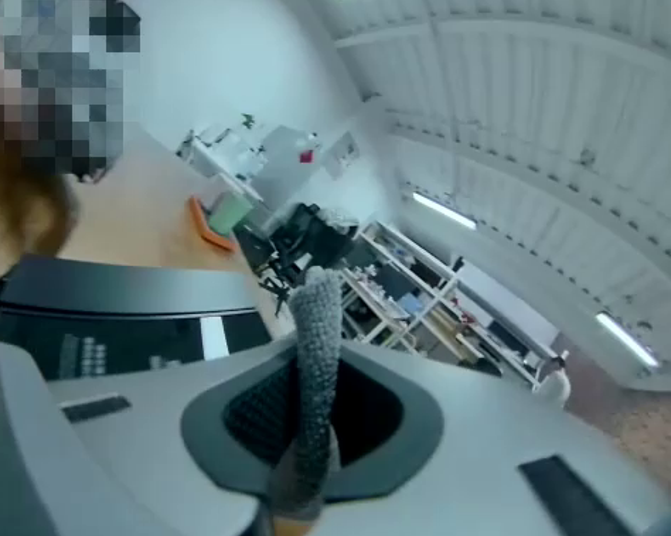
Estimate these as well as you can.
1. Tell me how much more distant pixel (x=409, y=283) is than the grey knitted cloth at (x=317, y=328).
roughly 2.77 metres
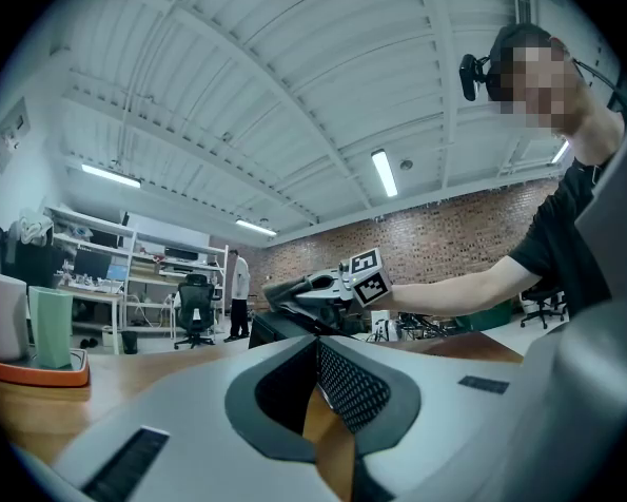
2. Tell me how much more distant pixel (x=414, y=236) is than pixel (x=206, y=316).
roughly 1.18 metres
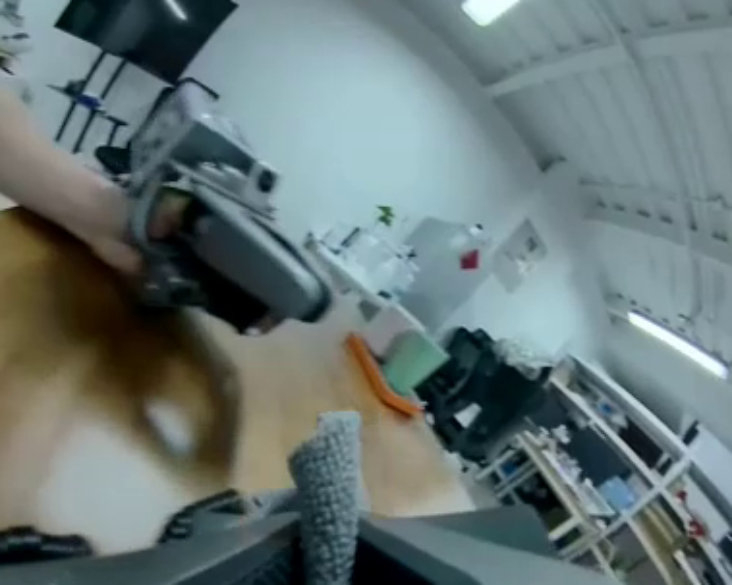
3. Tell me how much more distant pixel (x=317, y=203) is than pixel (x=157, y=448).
roughly 2.19 metres
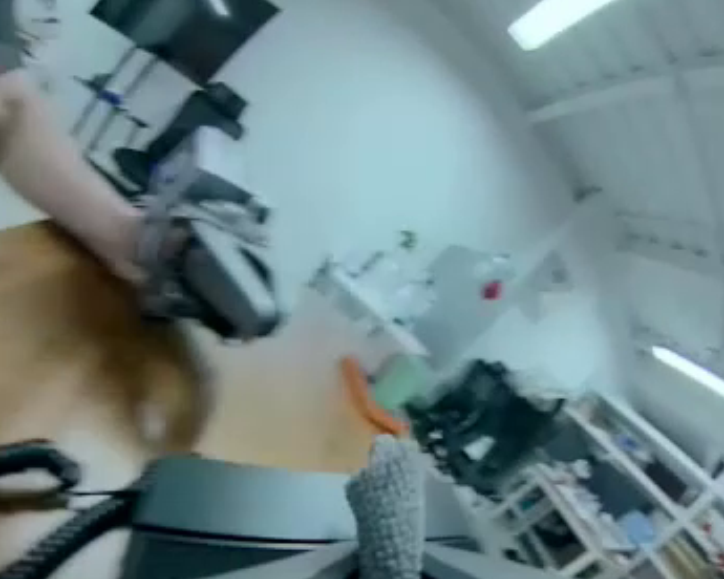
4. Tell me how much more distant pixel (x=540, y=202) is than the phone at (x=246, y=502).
roughly 2.46 metres
